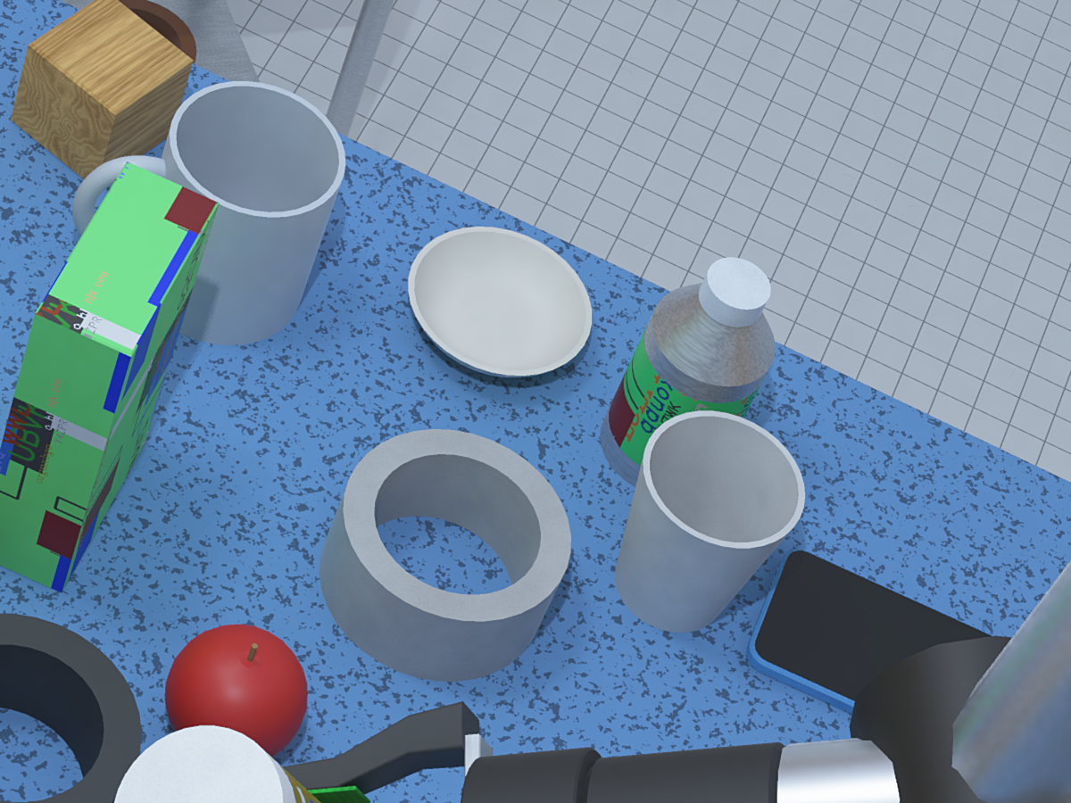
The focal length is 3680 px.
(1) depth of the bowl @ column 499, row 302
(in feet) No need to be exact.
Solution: ~6 feet
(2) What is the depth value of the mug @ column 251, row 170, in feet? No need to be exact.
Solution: ~6 feet
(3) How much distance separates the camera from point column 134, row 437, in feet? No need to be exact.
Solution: ~5 feet
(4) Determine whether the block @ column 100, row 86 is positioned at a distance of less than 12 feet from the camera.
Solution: Yes
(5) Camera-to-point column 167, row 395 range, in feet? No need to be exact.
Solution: ~6 feet
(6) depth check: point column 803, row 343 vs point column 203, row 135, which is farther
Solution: Point column 803, row 343
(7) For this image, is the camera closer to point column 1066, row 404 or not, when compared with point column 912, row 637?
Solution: No
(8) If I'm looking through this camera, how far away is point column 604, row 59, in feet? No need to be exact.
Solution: ~10 feet
